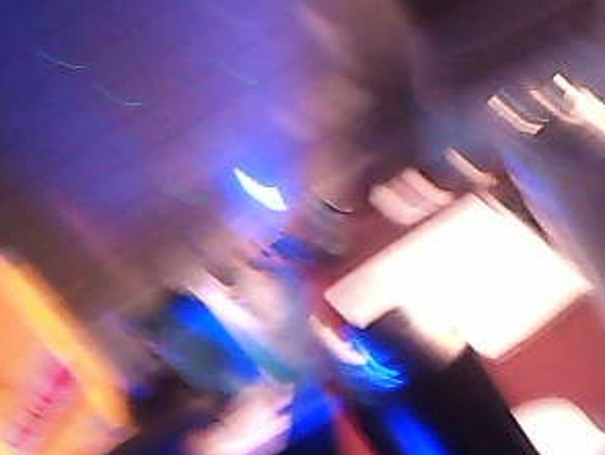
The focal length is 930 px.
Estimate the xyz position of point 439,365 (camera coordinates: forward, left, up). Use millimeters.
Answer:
(384, -56, -57)

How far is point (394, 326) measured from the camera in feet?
1.328

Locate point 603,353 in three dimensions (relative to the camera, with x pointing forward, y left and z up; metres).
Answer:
(0.670, -0.222, -0.093)

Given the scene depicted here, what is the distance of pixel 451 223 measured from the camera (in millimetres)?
1107

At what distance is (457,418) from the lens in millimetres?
387

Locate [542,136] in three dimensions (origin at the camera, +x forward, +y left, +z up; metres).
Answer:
(0.521, -0.136, 0.052)

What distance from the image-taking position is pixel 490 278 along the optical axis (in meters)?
0.894

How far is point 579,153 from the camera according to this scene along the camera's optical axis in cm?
50.6

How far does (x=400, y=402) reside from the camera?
0.388 metres

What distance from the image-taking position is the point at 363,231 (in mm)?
1306

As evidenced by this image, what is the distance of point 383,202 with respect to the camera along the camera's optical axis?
1.345 meters

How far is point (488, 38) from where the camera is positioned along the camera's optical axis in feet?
4.279
